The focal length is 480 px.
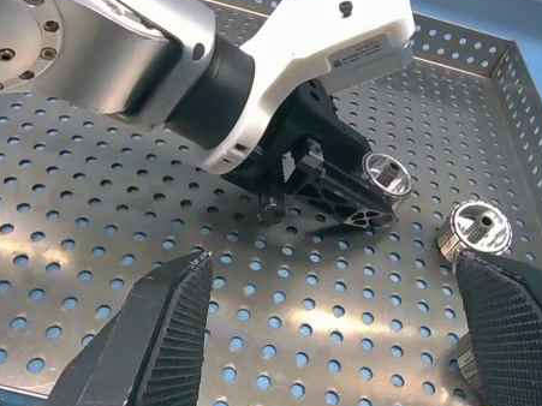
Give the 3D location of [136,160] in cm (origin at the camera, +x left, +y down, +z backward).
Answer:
(7.7, -2.4, -27.1)

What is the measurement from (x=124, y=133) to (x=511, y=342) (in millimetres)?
251

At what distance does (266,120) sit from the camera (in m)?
0.204

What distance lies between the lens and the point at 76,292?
0.683 feet

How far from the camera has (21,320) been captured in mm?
197

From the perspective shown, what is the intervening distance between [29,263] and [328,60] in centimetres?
15.8

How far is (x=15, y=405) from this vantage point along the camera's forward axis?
158 millimetres

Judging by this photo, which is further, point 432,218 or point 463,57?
point 463,57

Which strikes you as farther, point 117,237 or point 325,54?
point 117,237

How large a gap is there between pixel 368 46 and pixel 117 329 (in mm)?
155

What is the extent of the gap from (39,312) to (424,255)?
20.1 centimetres

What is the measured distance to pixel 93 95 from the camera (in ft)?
0.587

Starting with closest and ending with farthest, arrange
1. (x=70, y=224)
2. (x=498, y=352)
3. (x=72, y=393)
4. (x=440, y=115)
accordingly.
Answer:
(x=72, y=393) < (x=498, y=352) < (x=70, y=224) < (x=440, y=115)

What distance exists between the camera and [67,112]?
288 mm

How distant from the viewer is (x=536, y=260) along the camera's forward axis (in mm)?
292

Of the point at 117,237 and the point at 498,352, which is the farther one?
the point at 117,237

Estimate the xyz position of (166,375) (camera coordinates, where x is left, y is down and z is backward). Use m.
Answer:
(0.016, 0.026, -0.070)

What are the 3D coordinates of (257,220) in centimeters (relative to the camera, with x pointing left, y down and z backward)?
(0.7, 0.9, -26.0)

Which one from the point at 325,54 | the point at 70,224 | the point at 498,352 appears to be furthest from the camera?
the point at 70,224

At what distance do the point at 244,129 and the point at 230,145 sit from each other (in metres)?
0.011

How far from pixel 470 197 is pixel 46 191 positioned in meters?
0.259

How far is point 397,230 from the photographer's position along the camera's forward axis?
281 mm

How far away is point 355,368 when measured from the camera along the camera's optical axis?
0.697 feet
